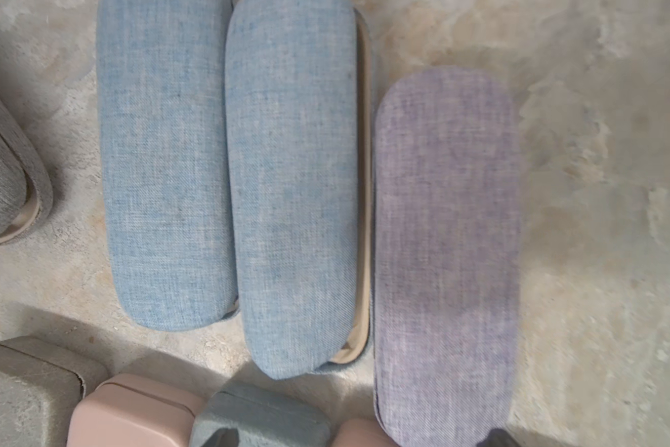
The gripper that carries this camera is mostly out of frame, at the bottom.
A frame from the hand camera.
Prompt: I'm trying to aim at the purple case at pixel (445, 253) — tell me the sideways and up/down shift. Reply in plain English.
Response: Move 1.3 inches to the right and 0.9 inches up to align with the purple case at pixel (445, 253).

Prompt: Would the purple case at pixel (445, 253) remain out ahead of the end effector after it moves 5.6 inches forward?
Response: no

